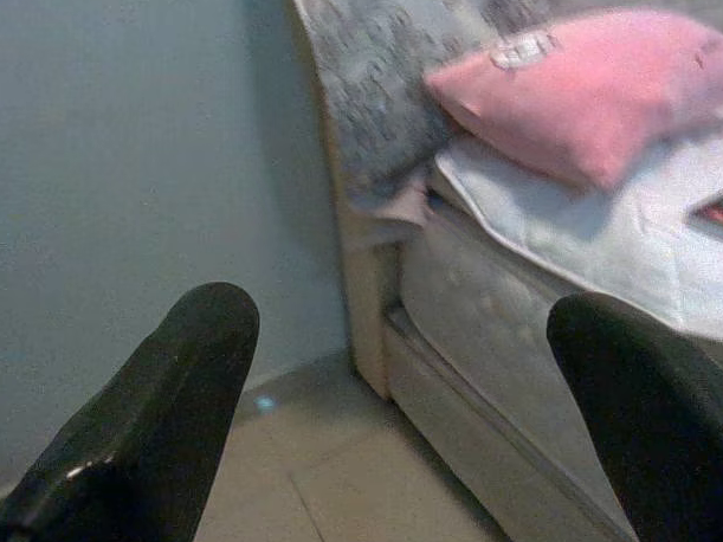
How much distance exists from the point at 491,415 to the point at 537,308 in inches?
8.53

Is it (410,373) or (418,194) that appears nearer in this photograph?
(418,194)

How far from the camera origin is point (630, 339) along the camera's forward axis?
7.9 centimetres

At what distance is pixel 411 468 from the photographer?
35.76 inches

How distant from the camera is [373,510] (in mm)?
853

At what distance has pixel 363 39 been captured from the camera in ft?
2.009

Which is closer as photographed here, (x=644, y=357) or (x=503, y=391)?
(x=644, y=357)

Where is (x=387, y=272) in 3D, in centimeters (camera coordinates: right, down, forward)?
(4.4, 0.4, 83.0)

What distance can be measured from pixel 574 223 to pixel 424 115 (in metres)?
0.260

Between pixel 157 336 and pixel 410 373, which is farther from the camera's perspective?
pixel 410 373

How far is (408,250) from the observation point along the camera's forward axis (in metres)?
0.739

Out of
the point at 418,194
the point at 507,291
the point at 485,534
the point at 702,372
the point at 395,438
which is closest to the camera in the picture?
the point at 702,372

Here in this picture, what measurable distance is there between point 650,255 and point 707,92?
12.07 inches

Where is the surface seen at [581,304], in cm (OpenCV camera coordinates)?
(4.3, 0.7, 9.3)

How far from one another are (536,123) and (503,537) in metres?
0.663

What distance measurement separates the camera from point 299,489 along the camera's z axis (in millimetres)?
903

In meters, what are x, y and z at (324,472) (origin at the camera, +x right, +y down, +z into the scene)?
(-0.071, 0.387, 0.925)

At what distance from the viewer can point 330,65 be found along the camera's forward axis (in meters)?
0.605

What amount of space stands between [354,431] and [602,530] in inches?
21.10

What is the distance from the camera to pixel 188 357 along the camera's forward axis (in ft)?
0.241

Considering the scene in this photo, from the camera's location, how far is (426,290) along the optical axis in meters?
0.722

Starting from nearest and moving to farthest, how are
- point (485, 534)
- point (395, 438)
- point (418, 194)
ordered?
point (418, 194), point (485, 534), point (395, 438)

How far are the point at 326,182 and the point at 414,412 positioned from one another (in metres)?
0.452
